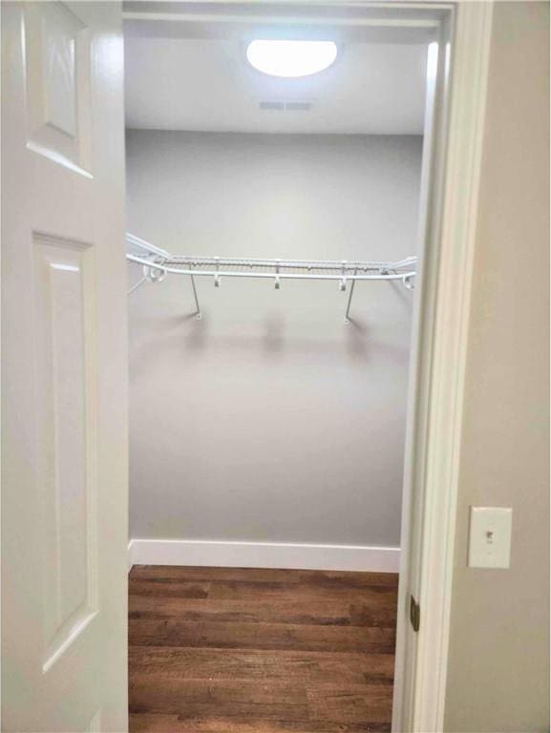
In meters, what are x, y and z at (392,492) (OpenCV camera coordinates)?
(0.68, 0.73, 2.60)

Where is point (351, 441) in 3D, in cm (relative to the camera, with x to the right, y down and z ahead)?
(44, 43, 258)

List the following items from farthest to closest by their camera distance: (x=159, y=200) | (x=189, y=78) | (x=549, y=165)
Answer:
(x=159, y=200) > (x=189, y=78) > (x=549, y=165)

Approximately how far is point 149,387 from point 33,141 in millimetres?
1995

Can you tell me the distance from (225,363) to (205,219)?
0.79m

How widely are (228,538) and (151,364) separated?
1130 millimetres

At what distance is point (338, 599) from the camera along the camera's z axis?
2.39 metres

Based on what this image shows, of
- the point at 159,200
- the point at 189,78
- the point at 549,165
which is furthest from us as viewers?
the point at 159,200

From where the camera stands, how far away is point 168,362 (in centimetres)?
253

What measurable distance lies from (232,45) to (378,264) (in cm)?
119

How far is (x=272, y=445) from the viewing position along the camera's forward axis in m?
2.59

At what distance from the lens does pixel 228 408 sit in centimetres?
256

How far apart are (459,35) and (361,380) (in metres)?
1.88

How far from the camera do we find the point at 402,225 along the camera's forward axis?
2439mm

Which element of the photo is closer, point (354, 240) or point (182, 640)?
point (182, 640)

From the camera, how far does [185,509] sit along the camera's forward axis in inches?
104

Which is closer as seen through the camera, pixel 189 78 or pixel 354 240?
pixel 189 78

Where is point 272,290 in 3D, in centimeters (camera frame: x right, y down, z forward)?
(-2, -42, 248)

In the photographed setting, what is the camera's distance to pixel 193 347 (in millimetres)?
2521

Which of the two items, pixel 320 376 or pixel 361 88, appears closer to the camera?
pixel 361 88

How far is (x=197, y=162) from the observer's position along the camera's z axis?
2406 millimetres

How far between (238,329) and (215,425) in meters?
0.57

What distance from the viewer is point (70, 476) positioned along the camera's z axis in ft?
2.50
